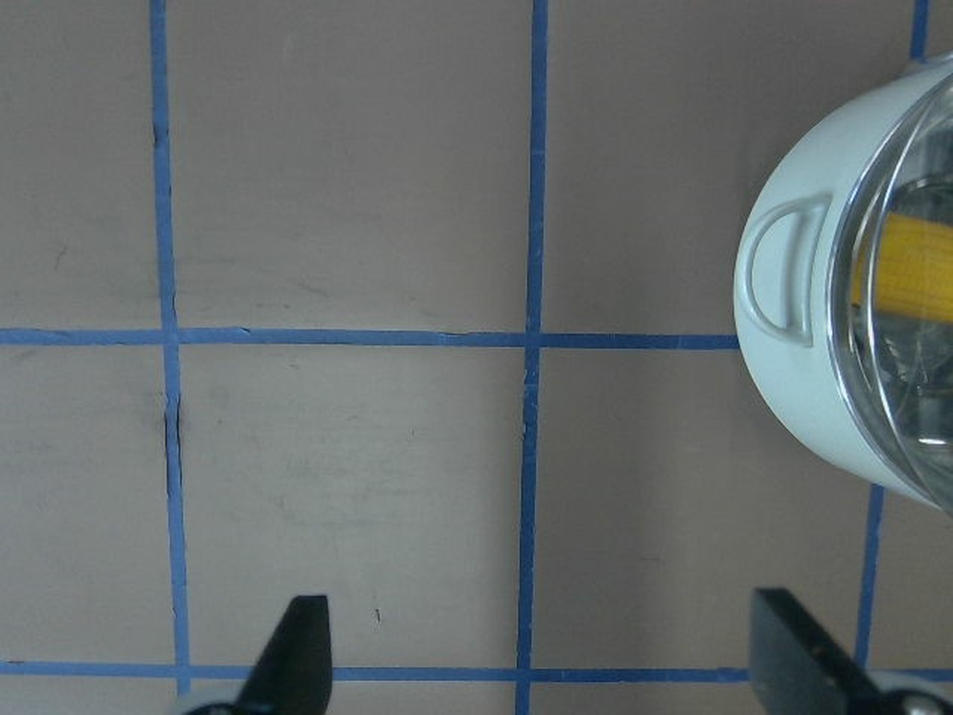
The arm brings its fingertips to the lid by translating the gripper 21.0 centimetres right, 7.8 centimetres up and 21.5 centimetres forward.
